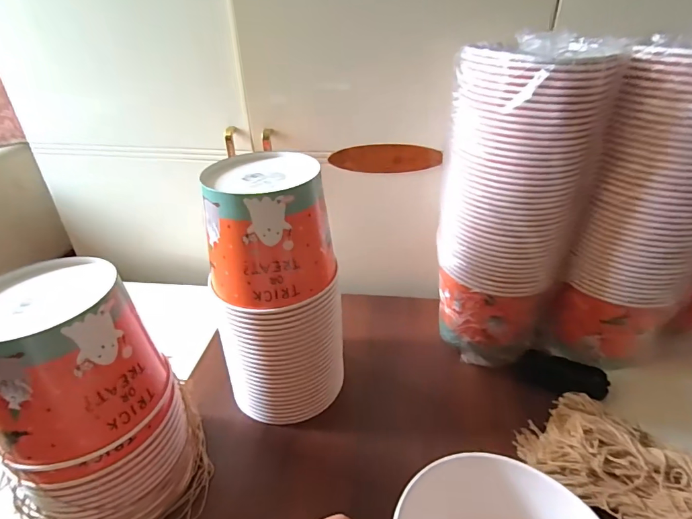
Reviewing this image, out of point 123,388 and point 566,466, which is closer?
point 123,388

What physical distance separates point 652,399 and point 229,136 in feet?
2.589

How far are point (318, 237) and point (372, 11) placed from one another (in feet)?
2.272

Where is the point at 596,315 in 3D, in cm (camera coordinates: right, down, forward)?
(35.6, 8.0, 58.2)

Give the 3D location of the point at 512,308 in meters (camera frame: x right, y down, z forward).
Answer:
(0.235, 0.070, 0.579)

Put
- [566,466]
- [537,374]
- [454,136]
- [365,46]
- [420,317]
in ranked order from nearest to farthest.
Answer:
[566,466] → [454,136] → [537,374] → [420,317] → [365,46]

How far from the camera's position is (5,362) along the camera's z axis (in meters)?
0.324

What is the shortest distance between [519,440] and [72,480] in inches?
19.81

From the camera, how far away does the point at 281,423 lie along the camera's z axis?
54.9 cm

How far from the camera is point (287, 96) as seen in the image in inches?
37.69

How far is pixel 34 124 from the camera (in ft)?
2.903

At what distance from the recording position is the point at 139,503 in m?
0.439

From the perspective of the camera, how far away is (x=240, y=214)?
42.1 cm

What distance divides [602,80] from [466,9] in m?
0.571

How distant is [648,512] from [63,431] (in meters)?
0.576

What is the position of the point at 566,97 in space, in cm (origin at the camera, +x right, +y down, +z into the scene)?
(22.9, -16.9, 42.6)

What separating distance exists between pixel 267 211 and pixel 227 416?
334mm

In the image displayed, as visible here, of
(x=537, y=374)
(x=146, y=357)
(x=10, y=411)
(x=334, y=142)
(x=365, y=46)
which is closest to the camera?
(x=10, y=411)

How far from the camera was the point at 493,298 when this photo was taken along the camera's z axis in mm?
589

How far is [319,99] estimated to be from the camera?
98.3cm

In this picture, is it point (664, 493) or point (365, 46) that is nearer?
point (664, 493)

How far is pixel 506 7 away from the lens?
2.736 feet

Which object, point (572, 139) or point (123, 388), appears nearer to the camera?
point (123, 388)
